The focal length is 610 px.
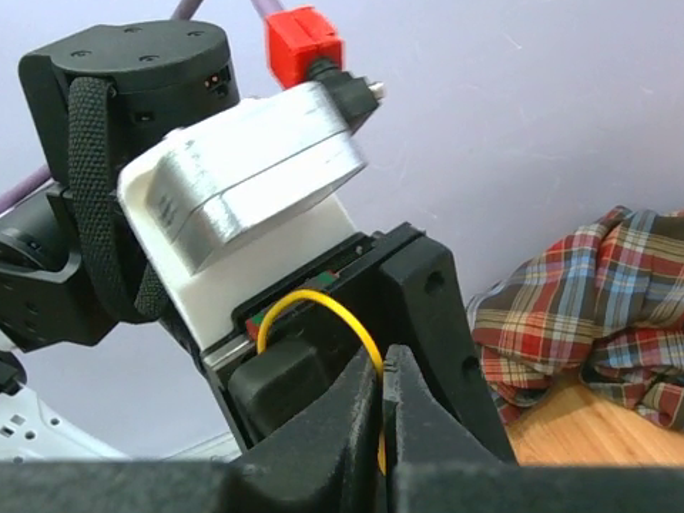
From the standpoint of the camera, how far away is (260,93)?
617 millimetres

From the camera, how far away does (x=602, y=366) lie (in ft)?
1.912

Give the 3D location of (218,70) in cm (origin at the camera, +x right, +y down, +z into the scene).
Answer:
(-4.0, -6.1, 21.0)

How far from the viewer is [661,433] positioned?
538 millimetres

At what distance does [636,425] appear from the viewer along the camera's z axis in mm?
558

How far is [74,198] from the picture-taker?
0.742 ft

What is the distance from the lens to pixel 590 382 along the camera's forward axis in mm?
598

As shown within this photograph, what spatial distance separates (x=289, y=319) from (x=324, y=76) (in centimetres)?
6.5

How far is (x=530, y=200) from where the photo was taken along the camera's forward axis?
0.715 m

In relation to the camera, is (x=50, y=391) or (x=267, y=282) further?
(x=50, y=391)

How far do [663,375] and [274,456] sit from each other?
571mm

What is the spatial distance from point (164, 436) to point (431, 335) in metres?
0.673

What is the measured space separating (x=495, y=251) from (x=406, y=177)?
15.1cm

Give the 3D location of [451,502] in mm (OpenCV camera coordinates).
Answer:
(6, 13, 32)

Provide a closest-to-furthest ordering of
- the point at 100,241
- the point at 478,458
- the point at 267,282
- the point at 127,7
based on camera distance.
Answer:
the point at 478,458 → the point at 267,282 → the point at 100,241 → the point at 127,7

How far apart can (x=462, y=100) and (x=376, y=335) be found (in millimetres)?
515

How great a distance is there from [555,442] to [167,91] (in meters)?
0.521

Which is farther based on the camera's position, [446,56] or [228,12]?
[446,56]

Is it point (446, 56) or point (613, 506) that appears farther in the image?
point (446, 56)

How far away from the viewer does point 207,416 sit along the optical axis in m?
0.774

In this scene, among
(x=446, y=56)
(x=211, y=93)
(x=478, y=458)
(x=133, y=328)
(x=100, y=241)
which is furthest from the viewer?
(x=133, y=328)

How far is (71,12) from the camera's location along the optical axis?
0.568 meters

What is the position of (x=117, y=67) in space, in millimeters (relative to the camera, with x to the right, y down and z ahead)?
(-68, -58, 199)
